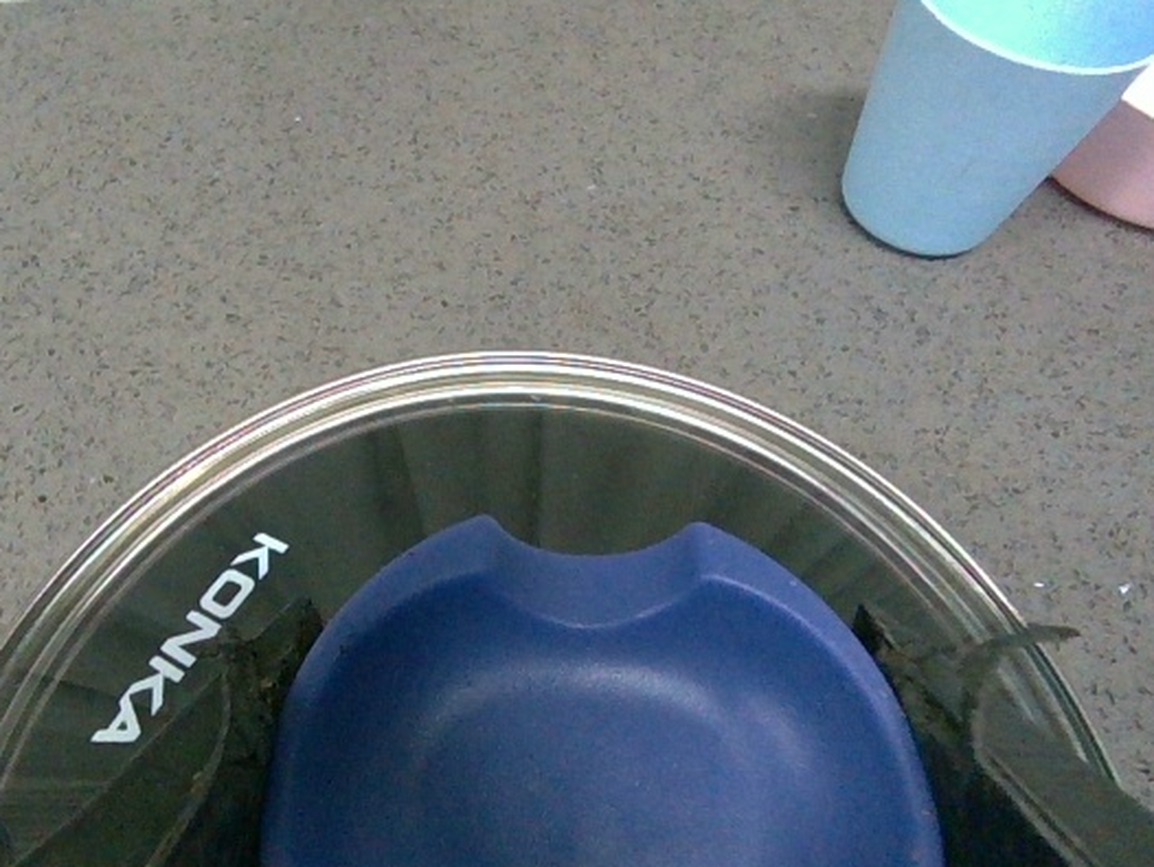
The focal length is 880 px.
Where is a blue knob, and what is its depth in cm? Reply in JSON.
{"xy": [597, 793], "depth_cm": 8.4}
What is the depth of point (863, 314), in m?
0.300
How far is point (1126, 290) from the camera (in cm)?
31.3
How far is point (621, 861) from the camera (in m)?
0.082
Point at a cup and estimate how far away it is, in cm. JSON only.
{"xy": [992, 88], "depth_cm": 25.0}
